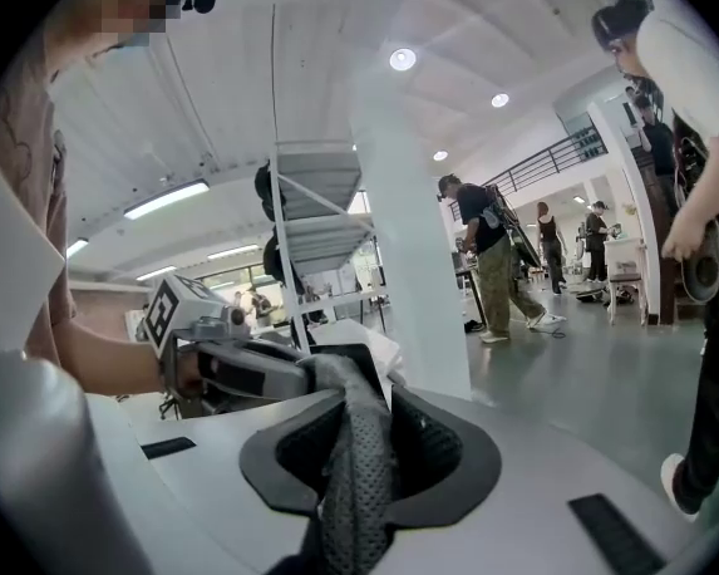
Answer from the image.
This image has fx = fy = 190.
<question>Which of the two, the spot at pixel (384, 201) or the spot at pixel (498, 268), is further from the camera?</question>
<answer>spot at pixel (498, 268)</answer>
<question>Under 1 m from the camera, the spot at pixel (198, 231)?</question>
<answer>No</answer>
<question>Which is at a greater distance from the camera, the spot at pixel (303, 152) or the spot at pixel (305, 254)?</question>
<answer>spot at pixel (305, 254)</answer>
<question>Is the spot at pixel (392, 217) or the spot at pixel (221, 330) the nearer one?</question>
<answer>spot at pixel (221, 330)</answer>
<question>what is distance between the spot at pixel (303, 152) and the spot at pixel (221, 330)
(Unit: metres) Number only.</question>
<answer>1.073</answer>
<question>How far is the spot at pixel (198, 231) from the spot at pixel (498, 268) (metres)? Number only.</question>
<answer>4.979</answer>
